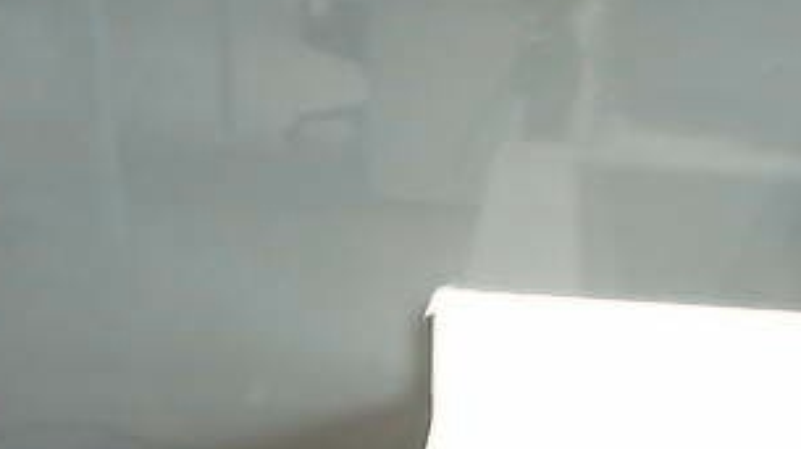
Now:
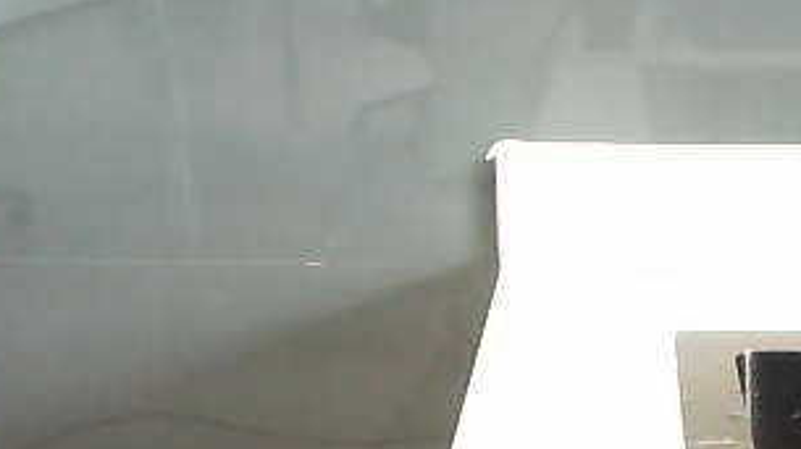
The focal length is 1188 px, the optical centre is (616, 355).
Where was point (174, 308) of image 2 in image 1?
[126, 421]
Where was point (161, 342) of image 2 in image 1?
out of view
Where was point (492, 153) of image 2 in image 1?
[430, 310]
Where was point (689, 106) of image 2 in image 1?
[618, 265]
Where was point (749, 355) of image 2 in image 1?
out of view
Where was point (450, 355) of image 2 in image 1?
out of view
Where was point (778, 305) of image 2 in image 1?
out of view
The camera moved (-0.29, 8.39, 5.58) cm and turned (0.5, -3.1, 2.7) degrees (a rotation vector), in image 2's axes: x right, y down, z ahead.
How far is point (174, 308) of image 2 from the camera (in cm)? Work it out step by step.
In image 1: (126, 421)
Lens distortion: small
Corrected for the turn = (126, 421) rotated by (-0.5, 3.1, -2.7) degrees = (203, 451)
Parallax in y = 451 − 308 = 143 px
Pixels from centre = 451 − 355 = 96 px
Depth = (focal length × move down − pixels from centre × move ahead) ÷ parallax = (1188 × 8.39 − 96 × 5.58) ÷ 143 = (9967.32 − 535.68) ÷ 143 = 9431.64 ÷ 143 = 66.0 cm
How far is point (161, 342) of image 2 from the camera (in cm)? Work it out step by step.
In image 1: out of view, so can't triangulate
Depth ≈ 66.8 cm
